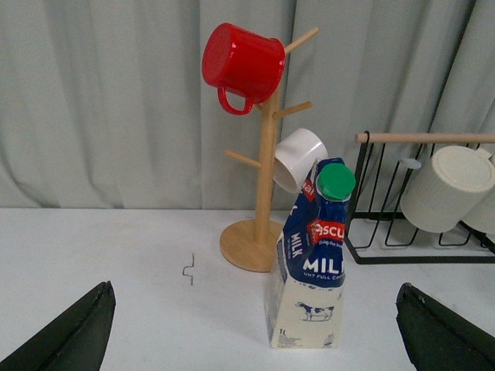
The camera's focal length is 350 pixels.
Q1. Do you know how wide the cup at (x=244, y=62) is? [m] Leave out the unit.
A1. 0.087

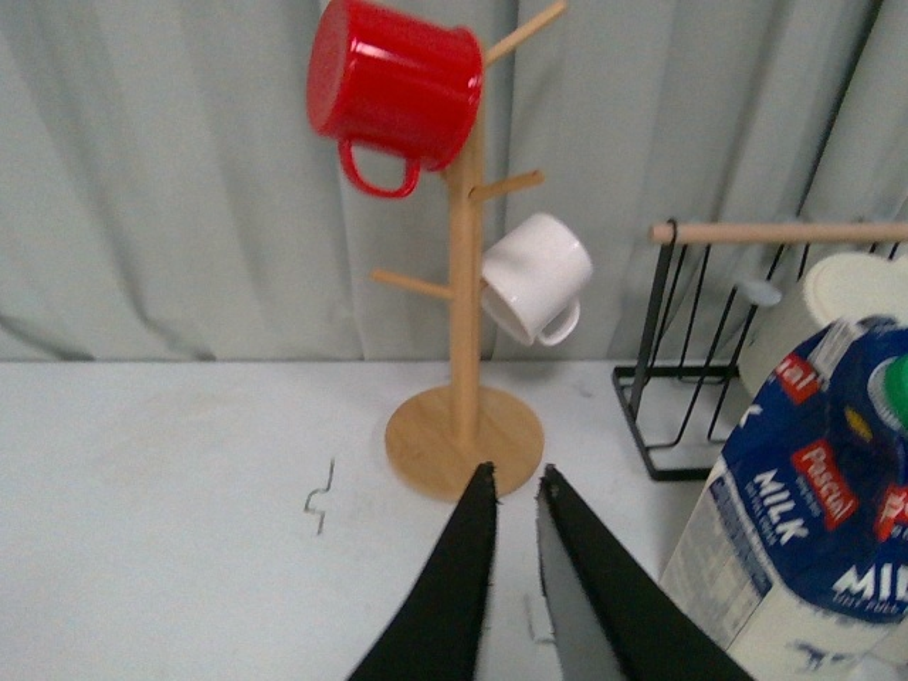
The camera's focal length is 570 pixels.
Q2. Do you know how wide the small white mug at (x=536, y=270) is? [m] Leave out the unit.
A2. 0.084

